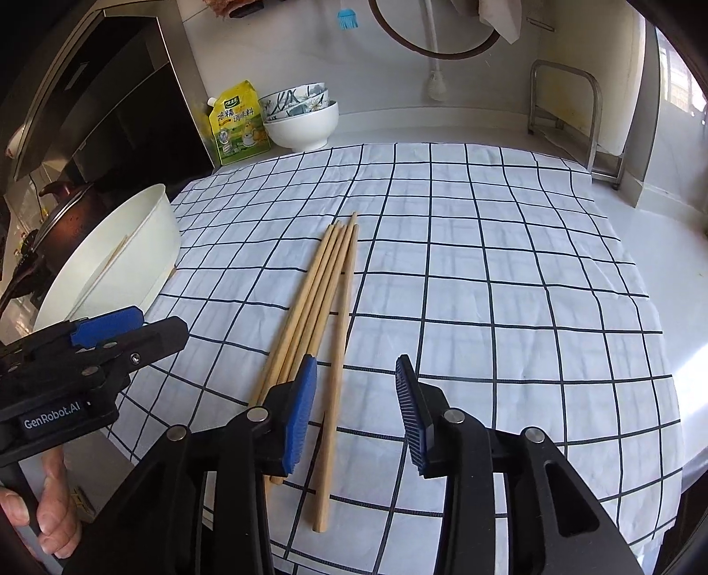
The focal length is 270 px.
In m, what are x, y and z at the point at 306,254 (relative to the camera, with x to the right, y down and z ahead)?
(-0.043, -0.042, 0.233)

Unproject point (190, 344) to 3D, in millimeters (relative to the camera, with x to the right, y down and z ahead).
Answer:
(-137, 36, 195)

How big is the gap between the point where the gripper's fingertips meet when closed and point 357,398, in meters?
0.027

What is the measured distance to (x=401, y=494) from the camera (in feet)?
0.360

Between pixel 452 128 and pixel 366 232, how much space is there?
36.3 cm

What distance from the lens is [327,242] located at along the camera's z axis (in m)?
0.235

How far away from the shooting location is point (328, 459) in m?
0.126

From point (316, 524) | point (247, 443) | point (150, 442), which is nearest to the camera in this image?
point (247, 443)

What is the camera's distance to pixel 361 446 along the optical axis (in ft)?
0.428

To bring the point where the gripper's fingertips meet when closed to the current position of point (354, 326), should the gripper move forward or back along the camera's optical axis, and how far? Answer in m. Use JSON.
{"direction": "forward", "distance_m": 0.052}

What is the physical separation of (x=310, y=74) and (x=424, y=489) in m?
0.609

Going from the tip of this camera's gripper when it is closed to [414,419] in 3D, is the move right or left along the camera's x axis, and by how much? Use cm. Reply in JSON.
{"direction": "right", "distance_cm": 1.8}

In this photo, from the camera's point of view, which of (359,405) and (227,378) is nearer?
(359,405)

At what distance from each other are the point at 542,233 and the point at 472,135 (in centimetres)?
29.6

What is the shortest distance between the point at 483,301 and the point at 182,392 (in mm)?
229

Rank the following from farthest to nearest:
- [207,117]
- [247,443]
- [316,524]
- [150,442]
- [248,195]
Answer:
[207,117]
[248,195]
[150,442]
[316,524]
[247,443]

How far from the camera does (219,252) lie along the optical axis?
0.269 m

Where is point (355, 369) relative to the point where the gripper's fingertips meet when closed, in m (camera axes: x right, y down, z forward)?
(-0.001, 0.004, 0.031)

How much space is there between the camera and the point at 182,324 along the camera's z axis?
0.118 m

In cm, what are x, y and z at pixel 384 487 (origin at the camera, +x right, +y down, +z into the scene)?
(1.5, 9.4, 11.4)

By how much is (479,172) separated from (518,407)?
0.898 feet

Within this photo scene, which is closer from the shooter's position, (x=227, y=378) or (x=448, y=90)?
(x=227, y=378)

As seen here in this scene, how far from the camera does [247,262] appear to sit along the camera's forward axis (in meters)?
0.246

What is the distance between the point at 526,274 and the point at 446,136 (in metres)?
0.334

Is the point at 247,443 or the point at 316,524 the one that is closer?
the point at 247,443

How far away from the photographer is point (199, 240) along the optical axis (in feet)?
0.987

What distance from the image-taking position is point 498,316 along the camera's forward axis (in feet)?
0.536
